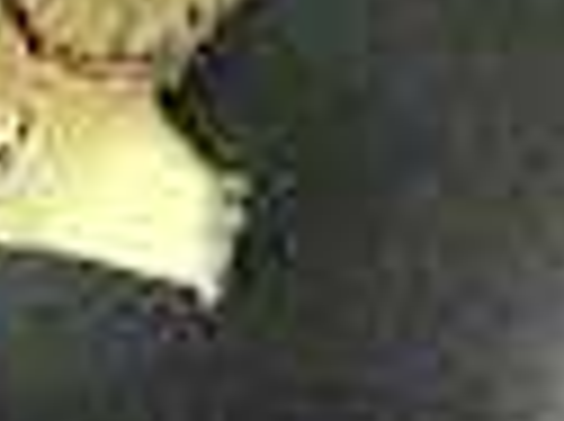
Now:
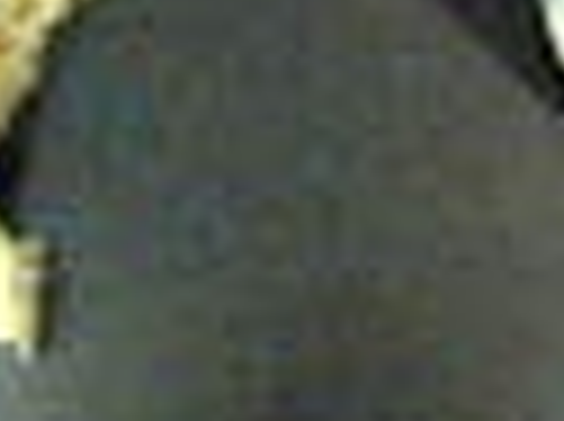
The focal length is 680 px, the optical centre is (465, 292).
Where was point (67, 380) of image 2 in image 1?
[249, 325]
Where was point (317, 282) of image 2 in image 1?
[526, 284]
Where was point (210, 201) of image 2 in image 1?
[437, 175]
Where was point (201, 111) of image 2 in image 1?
[444, 71]
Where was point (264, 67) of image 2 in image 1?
[521, 39]
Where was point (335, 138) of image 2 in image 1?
out of view
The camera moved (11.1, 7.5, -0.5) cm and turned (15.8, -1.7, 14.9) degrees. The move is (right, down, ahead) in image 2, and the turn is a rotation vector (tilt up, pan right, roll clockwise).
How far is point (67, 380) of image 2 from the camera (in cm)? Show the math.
In image 1: (249, 325)
Lens distortion: too large to triangulate
Estimated depth ≈ 28.2 cm
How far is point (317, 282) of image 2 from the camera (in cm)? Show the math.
In image 1: (526, 284)
Lens distortion: small
Corrected for the turn = (526, 284) rotated by (-15.8, 1.7, -14.9) degrees = (569, 455)
Shift in x = 569 - 317 = 252 px
Pixels from centre = 569 - 465 = 104 px
Depth = (focal length * move right - pixels from centre * move ahead) / shift = (680 * 11.1 - 104 * (-0.5)) / 252 = (7548 - (-52)) / 252 = 7600 / 252 = 30.2 cm
